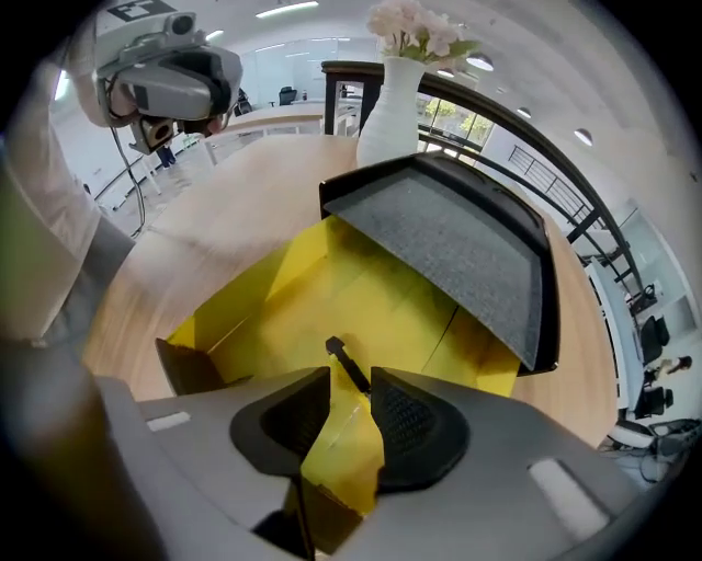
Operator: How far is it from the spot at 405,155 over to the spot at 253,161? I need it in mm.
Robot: 384 millimeters
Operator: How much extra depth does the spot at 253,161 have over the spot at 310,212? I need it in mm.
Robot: 97 millimeters
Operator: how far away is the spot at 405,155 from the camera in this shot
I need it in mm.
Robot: 208 millimeters
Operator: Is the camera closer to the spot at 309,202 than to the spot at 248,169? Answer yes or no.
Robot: Yes
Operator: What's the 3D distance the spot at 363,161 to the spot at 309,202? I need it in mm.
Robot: 116 millimeters
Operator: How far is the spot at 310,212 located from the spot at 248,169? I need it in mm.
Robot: 265 millimeters
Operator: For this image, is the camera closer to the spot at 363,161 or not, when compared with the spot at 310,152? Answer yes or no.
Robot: Yes
